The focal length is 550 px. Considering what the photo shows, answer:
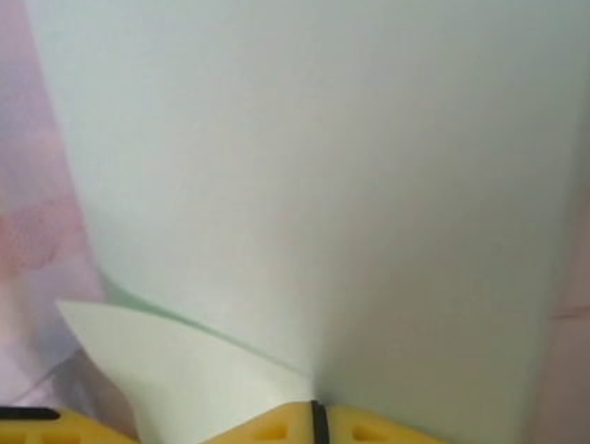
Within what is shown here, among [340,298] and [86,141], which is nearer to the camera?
[340,298]

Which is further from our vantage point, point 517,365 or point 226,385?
point 226,385

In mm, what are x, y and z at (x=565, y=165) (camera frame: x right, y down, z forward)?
(26, -5, 52)

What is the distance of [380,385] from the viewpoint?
0.267 feet

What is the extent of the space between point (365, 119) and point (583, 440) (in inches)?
1.77

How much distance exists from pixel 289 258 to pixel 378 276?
0.016 metres

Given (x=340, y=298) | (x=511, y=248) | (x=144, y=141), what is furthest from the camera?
(x=144, y=141)

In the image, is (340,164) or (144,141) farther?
(144,141)

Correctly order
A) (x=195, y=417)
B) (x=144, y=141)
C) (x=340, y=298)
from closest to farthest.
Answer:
1. (x=340, y=298)
2. (x=144, y=141)
3. (x=195, y=417)

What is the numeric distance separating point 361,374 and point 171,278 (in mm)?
47

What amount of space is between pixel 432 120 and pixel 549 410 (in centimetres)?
3.6

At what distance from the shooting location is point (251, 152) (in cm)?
8.3

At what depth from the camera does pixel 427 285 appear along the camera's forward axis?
0.226 ft

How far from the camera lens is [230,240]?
0.309 ft

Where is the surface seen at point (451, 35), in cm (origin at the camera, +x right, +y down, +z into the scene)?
(1.6, -1.9, 5.6)

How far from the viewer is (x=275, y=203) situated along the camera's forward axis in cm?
8.3

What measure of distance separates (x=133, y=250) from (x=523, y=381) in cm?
8.4

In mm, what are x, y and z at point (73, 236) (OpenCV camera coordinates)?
(-55, 4, 139)

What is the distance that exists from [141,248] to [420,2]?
80 millimetres

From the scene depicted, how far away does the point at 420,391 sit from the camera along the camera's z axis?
7.6 centimetres

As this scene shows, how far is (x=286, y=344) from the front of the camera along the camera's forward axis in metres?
0.094

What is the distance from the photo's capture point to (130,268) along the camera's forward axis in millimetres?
124

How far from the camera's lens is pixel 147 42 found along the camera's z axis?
0.298 feet
